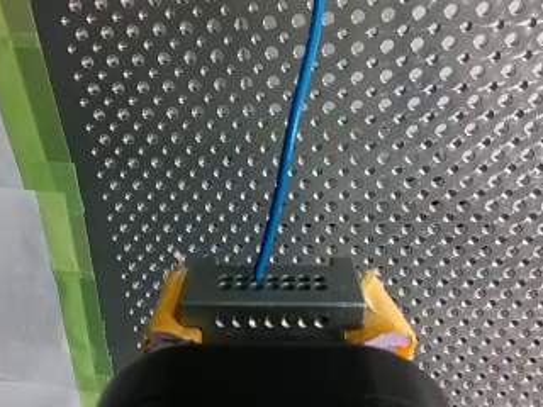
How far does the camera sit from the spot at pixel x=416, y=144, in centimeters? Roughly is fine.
About 38 cm

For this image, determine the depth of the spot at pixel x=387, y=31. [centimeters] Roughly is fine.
About 35 cm

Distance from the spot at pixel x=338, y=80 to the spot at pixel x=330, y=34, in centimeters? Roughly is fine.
About 3 cm

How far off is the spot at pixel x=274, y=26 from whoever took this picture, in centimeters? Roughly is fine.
About 36 cm

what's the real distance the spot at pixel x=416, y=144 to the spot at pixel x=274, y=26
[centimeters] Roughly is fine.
About 13 cm

